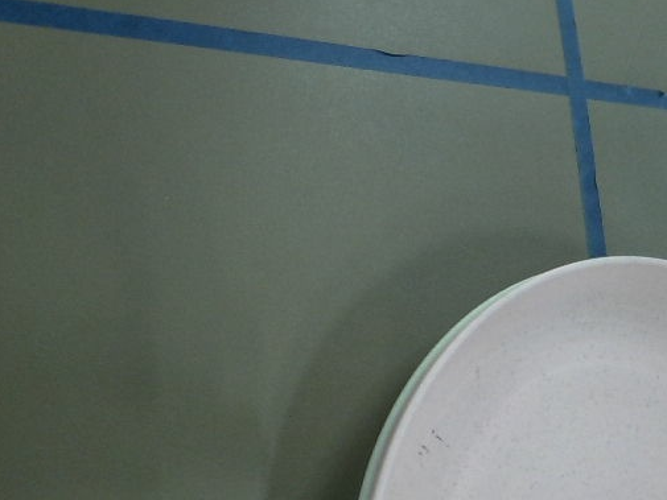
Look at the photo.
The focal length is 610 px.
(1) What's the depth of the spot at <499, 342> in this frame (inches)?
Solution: 8.8
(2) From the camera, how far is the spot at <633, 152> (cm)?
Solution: 29.5
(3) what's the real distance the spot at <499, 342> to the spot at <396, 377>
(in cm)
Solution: 4.1
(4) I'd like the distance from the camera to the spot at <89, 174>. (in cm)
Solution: 21.9
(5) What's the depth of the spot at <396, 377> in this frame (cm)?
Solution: 23.4
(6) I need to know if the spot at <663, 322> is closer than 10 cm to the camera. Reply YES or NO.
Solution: NO
